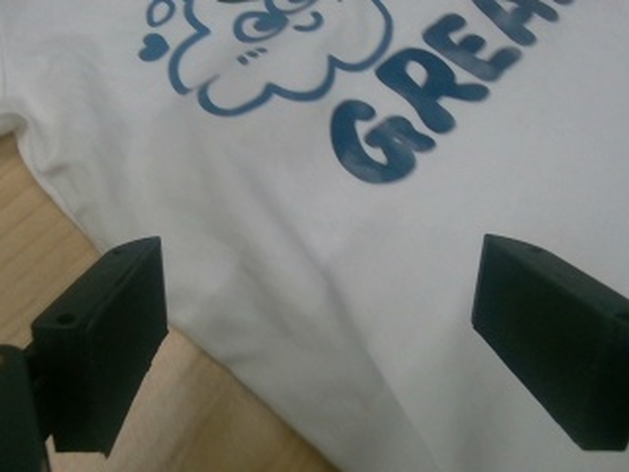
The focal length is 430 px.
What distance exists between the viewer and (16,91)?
0.16 m

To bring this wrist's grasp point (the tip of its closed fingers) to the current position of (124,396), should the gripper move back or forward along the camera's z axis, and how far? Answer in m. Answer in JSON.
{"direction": "back", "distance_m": 0.043}

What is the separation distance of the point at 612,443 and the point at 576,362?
1.3cm

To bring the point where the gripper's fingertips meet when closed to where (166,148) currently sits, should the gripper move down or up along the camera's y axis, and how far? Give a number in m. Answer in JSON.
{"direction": "up", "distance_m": 0.040}

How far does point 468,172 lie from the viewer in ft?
0.54

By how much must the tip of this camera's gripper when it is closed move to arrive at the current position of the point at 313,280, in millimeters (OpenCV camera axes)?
(0, 7, 28)

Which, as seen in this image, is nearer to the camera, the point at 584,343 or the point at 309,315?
the point at 584,343

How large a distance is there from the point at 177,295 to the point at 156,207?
3.3cm

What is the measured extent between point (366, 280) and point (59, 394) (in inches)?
3.96

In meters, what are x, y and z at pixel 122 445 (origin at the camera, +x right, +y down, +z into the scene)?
(-0.055, 0.060, 0.118)

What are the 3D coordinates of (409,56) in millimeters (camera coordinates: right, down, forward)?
(39, -75, 182)

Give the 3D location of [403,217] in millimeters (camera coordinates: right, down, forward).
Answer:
(31, -7, 154)

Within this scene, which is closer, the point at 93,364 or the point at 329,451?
the point at 93,364

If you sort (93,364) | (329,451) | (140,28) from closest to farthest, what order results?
(93,364) → (329,451) → (140,28)

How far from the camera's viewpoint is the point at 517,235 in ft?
0.51

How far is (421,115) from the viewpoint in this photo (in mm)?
171

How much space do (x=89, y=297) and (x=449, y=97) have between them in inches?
6.16

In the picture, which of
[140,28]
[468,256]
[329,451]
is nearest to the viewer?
[329,451]

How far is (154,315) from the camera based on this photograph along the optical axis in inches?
3.32

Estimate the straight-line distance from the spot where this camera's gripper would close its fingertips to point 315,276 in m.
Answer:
0.03

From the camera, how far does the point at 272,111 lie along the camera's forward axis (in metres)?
0.17

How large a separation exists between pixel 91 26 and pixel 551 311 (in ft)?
0.64

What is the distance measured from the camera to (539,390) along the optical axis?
0.08 metres

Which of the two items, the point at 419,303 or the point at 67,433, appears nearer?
the point at 67,433

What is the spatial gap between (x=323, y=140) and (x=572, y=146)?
97mm

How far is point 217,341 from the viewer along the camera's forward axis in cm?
13.1

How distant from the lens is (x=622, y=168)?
6.79 inches
